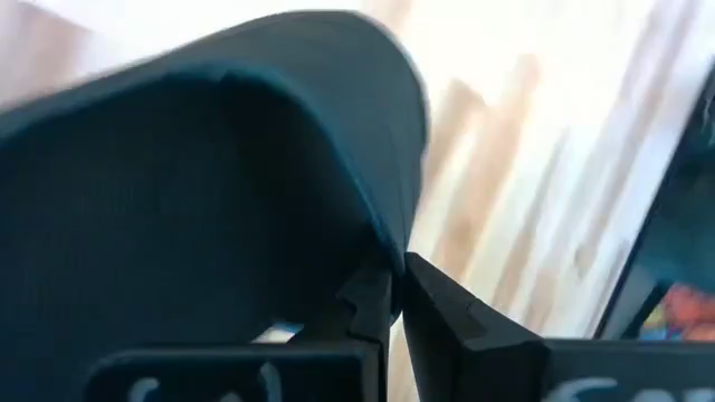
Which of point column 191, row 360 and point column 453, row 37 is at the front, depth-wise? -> Point column 191, row 360
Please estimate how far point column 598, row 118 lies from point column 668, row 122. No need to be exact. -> 5in
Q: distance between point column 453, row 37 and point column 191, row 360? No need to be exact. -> 10in
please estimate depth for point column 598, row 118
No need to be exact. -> 13in
